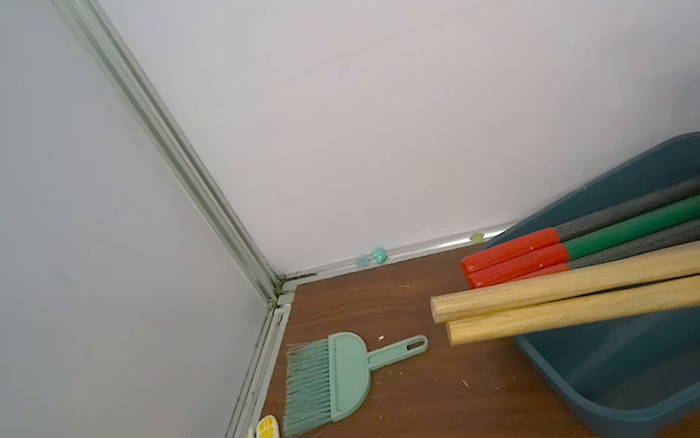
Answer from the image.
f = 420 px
Input: distance camera the teal brush seen at <336, 377>
Report lengths in cm.
Output: Approximately 51.3 cm.
Input: Find the depth of point <697, 264>. Report lengths in cm.
Output: The depth is 36.8 cm.
Input: Out of point <377, 343> and point <43, 95>, which one is the farther away?
Output: Looks like point <377, 343>.
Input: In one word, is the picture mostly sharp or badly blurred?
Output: Sharp
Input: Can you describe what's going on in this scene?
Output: The view looks down into a corner where two pale walls meet a brown wood-look surface. A small pale green hand brush lies near the corner, while a dark teal bin on the right has wooden rods and red-tipped green and dark gray poles lying across it. A few small bits of debris are scattered around, along with a small teal round object by the wall.
Input: Does the gap between the lens and point <476, 273> exceed 95 cm? Return a boolean.
Output: False
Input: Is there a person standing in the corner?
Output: No, nobody is visible in the corner.
